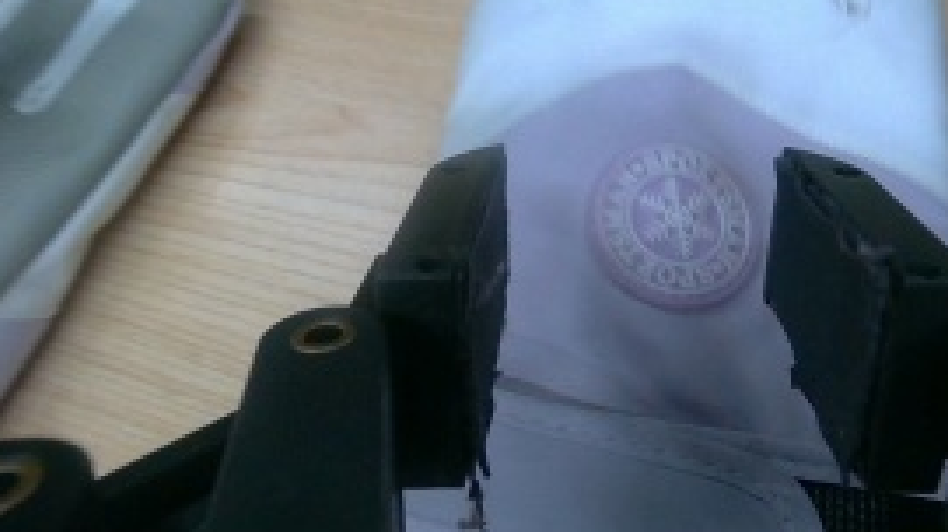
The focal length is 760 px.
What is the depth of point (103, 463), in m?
0.158
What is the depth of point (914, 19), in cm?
16.5
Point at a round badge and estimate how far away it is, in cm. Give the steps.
Location: (676, 225)
Edge pixels: (601, 256), (744, 199)
Size in the image = √((744 - 601)² + (256 - 199)²) = 154 px
Actual size ≈ 2.8 cm
Depth = focal length · actual size / size in the image = 760 · 2.8 / 154 = 13.8 cm
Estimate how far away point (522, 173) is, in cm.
14.6
